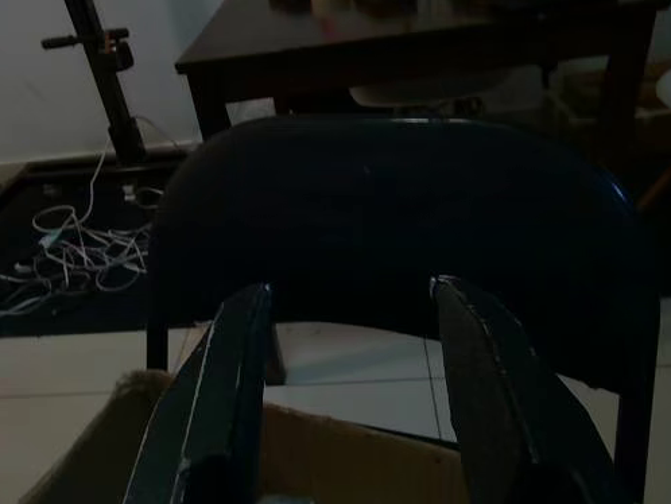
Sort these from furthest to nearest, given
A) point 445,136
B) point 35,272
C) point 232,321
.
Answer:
point 35,272 → point 445,136 → point 232,321

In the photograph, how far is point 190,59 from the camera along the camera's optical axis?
80.5 centimetres

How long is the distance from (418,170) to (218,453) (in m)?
0.39

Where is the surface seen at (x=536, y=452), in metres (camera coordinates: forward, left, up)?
(0.069, -0.024, -0.024)

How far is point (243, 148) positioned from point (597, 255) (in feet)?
0.96

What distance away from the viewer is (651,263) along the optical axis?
1.300 feet

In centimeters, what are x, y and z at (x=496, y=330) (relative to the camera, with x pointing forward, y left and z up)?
(8.7, -2.5, -1.2)

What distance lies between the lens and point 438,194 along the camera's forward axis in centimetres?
43.3

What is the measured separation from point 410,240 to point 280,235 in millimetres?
111

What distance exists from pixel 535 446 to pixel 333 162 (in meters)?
0.40

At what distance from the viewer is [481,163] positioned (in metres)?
0.42

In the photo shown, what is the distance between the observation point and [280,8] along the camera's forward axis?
39.57 inches

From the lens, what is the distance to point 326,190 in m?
0.46

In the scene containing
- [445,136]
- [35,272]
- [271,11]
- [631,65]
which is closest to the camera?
[445,136]

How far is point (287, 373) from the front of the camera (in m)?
1.22

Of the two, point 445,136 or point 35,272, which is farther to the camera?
point 35,272

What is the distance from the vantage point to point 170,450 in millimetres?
68

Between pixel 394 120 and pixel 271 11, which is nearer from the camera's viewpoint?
pixel 394 120

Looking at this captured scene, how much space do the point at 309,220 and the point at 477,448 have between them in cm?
38.9

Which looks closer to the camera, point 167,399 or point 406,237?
point 167,399

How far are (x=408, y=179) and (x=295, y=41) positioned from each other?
479mm

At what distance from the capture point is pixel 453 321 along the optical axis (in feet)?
0.33

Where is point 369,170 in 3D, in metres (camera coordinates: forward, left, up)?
(0.446, -0.027, 0.067)
